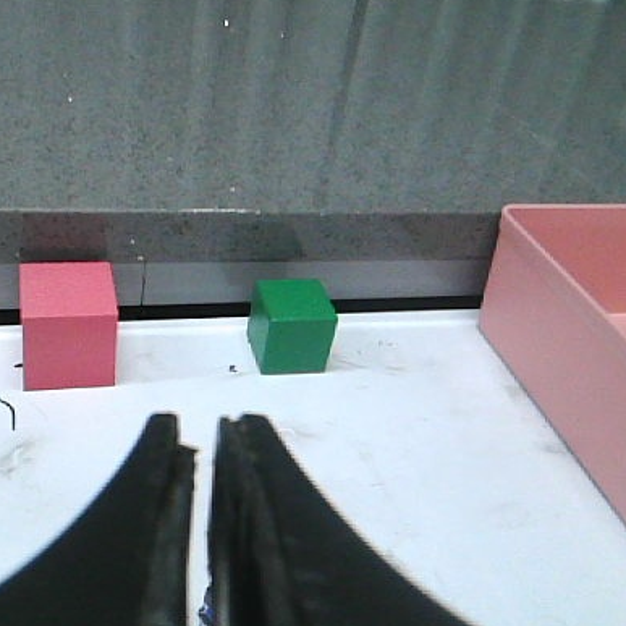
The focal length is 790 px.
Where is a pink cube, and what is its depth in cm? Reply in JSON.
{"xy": [67, 300], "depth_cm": 50.3}
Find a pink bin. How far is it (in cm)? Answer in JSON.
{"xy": [563, 313], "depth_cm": 51.9}
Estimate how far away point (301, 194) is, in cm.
58.5
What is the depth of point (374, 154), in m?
0.66
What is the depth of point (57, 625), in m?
0.06
